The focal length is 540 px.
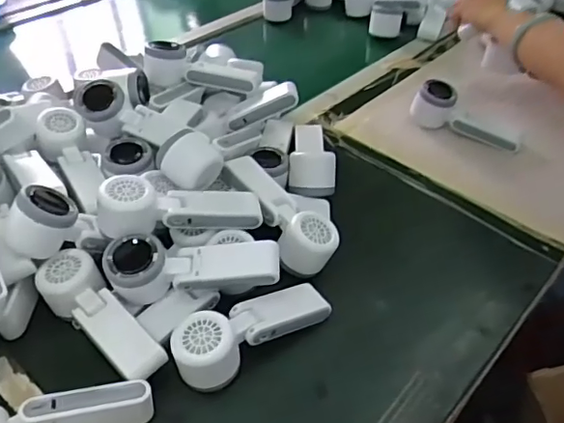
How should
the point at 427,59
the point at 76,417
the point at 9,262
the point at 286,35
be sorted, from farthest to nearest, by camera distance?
the point at 286,35 → the point at 427,59 → the point at 9,262 → the point at 76,417

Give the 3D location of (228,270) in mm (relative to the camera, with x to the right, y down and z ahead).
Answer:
(-51, 57, 520)

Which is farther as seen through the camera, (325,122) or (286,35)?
(286,35)

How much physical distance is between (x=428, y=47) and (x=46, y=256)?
769mm

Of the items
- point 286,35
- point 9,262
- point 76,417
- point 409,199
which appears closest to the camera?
point 76,417

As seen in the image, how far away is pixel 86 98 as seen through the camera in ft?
2.136

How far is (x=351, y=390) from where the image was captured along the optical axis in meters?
0.505

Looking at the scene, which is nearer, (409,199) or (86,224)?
(86,224)

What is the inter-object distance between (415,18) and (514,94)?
32.5cm

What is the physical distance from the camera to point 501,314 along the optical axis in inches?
22.93

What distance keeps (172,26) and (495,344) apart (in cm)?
127.0

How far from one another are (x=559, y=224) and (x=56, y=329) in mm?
620

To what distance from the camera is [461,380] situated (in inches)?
20.55

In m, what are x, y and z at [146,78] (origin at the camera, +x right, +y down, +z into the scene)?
(-0.187, -0.183, 0.747)

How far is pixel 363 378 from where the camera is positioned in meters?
0.519

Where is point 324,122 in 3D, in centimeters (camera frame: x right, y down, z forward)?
(6.6, -13.7, 83.1)

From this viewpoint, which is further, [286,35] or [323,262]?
[286,35]

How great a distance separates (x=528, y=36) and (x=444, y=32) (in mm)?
355

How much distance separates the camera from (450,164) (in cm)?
81.0

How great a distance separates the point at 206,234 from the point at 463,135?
42.5cm

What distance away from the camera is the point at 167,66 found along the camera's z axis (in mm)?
751

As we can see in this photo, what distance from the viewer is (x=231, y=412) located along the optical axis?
49.0 cm

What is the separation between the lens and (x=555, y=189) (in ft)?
2.461
